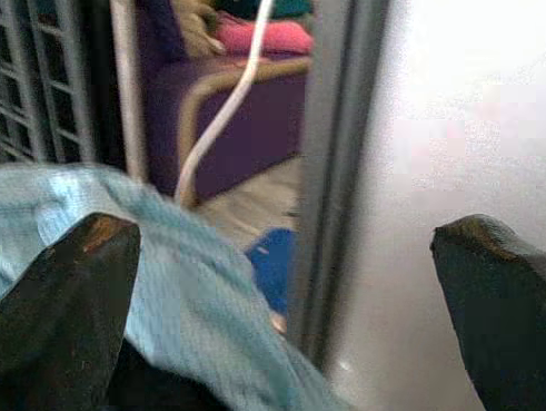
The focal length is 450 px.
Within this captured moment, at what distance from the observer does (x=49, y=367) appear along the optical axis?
0.204ft

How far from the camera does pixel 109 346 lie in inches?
3.37

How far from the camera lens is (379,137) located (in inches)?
25.47

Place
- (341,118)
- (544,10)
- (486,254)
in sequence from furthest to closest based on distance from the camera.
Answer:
(341,118)
(544,10)
(486,254)

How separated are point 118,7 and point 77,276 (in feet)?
3.600

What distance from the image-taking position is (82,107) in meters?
1.066

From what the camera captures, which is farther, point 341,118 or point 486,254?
point 341,118

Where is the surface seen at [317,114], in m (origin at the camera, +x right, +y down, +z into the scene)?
(0.062, -0.128, 0.638)

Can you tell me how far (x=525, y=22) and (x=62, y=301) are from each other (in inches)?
22.21

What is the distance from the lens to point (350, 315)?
32.57 inches

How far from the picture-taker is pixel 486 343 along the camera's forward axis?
0.283ft

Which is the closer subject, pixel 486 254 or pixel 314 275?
pixel 486 254

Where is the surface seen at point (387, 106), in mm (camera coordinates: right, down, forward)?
(155, -135, 622)

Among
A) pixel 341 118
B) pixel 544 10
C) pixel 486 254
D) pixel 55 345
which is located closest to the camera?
pixel 55 345

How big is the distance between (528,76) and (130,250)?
542 mm

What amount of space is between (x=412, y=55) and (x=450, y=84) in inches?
2.41

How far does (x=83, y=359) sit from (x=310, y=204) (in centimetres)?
64.5

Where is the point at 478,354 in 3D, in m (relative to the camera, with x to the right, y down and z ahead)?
(0.040, 0.029, 0.089)

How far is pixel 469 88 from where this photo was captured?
0.557 metres

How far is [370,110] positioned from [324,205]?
16.2 centimetres

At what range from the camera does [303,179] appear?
69.3cm

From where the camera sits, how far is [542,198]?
1.775 feet
